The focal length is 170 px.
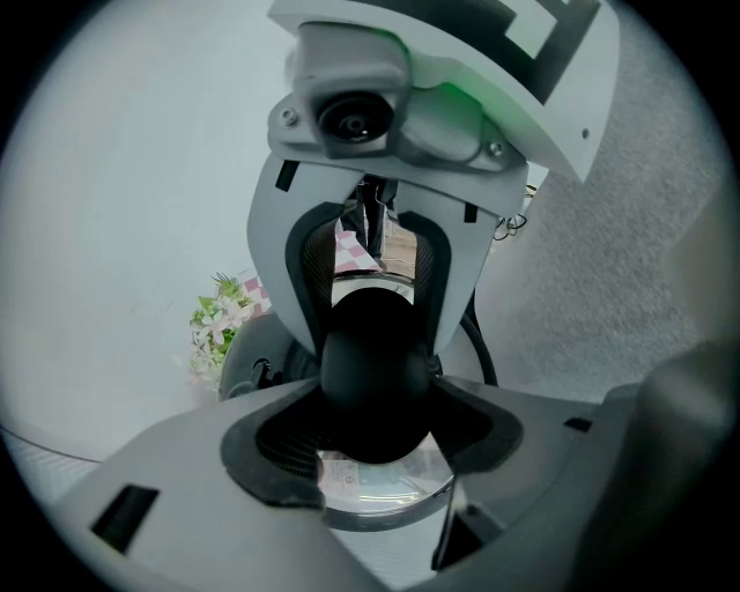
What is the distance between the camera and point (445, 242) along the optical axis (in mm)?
81

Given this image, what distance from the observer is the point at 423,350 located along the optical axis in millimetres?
90

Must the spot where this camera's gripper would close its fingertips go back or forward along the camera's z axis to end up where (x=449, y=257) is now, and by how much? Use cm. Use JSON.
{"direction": "back", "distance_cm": 2.5}

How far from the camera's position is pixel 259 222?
0.075m

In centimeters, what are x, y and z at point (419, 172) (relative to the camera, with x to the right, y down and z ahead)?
(1.9, -4.9, 6.2)

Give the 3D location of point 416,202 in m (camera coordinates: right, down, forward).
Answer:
(0.020, -0.040, 0.071)

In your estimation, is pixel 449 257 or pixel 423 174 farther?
pixel 449 257

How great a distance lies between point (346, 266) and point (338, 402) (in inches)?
21.13

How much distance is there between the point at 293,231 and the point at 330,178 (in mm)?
30

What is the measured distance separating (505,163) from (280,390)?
0.446ft

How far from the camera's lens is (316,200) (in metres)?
0.070

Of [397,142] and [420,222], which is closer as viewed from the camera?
[397,142]

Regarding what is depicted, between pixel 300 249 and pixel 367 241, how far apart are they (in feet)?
4.353

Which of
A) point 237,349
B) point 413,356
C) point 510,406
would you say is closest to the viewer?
point 510,406

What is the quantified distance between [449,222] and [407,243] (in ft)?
6.326

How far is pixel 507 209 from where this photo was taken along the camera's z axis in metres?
0.067

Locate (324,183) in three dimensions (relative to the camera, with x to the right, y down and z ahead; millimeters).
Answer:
(-20, -48, 67)

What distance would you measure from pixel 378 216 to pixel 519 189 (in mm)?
1298

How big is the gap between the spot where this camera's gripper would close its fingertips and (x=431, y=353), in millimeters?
35

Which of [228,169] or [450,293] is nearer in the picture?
[450,293]

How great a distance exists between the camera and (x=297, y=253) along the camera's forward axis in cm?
8.4

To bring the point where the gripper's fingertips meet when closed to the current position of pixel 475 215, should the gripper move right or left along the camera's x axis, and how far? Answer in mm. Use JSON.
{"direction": "right", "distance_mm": 43}

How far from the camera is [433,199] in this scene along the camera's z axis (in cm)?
7.0

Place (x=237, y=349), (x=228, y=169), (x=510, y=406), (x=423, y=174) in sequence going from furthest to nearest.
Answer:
(x=228, y=169)
(x=237, y=349)
(x=423, y=174)
(x=510, y=406)

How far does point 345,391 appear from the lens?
0.074m

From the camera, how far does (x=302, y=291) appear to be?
0.095 m

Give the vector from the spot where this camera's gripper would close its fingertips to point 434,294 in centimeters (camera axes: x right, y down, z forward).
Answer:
(2.8, -5.3, -1.3)
